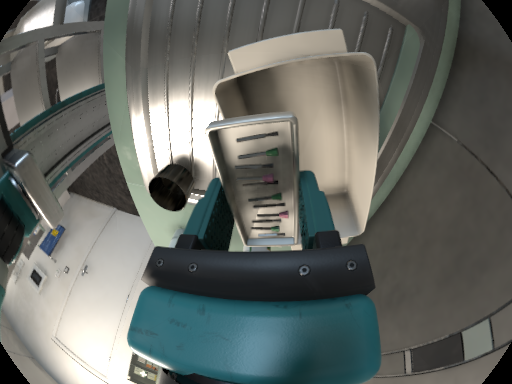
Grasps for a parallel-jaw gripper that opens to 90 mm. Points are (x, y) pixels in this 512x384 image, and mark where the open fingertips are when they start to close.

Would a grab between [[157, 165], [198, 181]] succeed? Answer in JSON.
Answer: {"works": true}

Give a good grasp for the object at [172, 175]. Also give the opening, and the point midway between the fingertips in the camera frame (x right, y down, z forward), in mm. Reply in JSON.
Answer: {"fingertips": [[161, 162], [198, 188]], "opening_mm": 89, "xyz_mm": [-144, -30, 314]}

